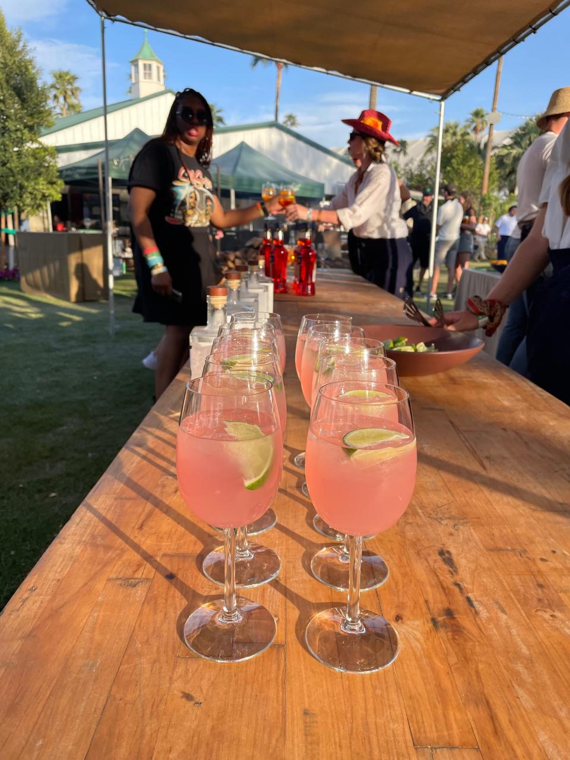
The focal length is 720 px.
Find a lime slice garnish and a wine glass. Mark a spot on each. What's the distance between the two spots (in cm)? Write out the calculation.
Lime slice garnish: pixel (250, 452), depth ~ 52.6 cm
Wine glass: pixel (358, 505), depth ~ 52.5 cm
Gap across the image ~ 8.8 cm
Depth gap = 52.6 - 52.5 = 0.1 cm
Straight-line distance = sqrt(gap across the image**2 + depth gap**2) = sqrt(8.8**2 + 0.1**2) = 8.8 cm
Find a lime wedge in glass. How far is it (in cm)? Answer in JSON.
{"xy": [371, 439], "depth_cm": 54.2}
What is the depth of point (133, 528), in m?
0.629
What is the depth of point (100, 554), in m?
0.592
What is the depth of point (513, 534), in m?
0.633
